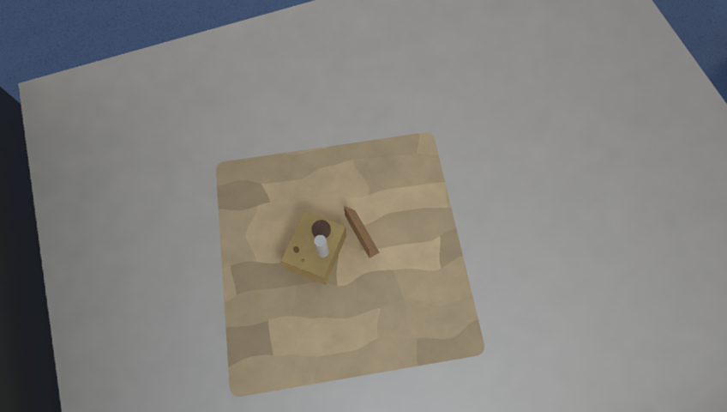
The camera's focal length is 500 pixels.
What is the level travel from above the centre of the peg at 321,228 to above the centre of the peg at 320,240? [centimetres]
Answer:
3.9
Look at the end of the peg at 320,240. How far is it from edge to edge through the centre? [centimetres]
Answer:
1.9
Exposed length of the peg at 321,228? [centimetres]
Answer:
0.7
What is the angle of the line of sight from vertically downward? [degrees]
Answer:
21
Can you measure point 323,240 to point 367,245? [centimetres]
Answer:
10.2
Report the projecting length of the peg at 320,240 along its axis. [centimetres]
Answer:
6.5
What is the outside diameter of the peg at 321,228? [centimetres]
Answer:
3.3
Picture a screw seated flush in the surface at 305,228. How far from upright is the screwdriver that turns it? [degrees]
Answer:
0
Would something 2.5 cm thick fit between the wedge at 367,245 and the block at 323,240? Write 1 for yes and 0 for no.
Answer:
0
